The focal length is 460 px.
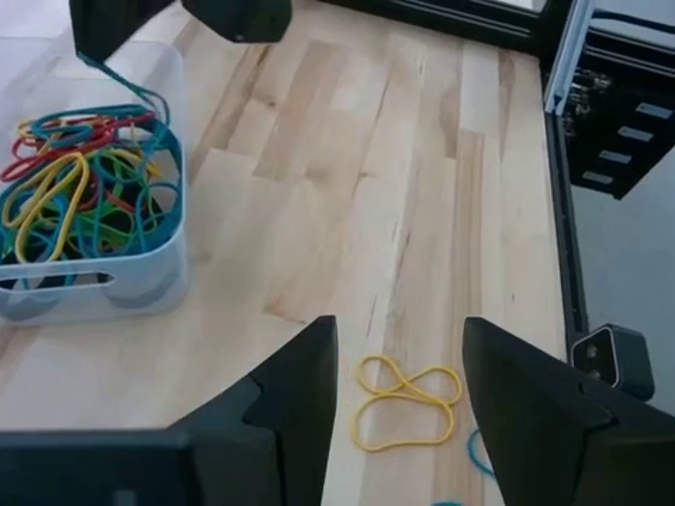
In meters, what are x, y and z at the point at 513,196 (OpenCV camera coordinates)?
(0.165, -0.053, 0.418)

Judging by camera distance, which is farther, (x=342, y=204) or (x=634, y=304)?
(x=634, y=304)

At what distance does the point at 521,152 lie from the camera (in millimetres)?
453

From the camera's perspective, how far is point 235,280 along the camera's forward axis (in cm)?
33.7

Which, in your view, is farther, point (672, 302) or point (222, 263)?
point (672, 302)

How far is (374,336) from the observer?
1.065 feet

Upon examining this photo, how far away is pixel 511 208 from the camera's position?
1.340 feet

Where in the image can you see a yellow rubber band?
[407,401]

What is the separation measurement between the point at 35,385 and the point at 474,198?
1.173 feet

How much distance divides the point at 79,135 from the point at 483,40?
1.527ft

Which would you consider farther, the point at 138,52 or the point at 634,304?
the point at 634,304

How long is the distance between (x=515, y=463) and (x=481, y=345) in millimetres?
23

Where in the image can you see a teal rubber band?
(118, 82)

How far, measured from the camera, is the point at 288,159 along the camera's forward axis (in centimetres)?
40.9

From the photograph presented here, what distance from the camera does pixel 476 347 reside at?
94 millimetres

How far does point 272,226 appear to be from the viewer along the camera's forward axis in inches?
14.45

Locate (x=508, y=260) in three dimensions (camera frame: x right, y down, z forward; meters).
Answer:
(0.144, 0.006, 0.376)

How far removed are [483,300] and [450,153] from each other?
0.160 meters

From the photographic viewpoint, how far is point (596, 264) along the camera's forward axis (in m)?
1.416
